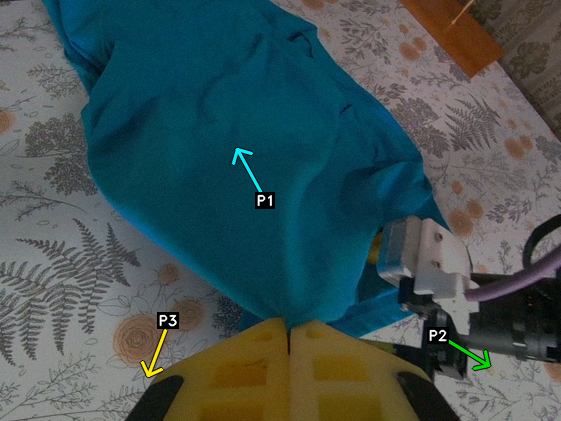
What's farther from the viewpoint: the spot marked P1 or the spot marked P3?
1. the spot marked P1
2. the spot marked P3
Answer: 1
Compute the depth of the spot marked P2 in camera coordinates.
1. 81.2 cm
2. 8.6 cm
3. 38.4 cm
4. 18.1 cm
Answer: 3
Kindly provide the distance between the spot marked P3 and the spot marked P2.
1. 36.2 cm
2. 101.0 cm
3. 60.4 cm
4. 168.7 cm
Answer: 1
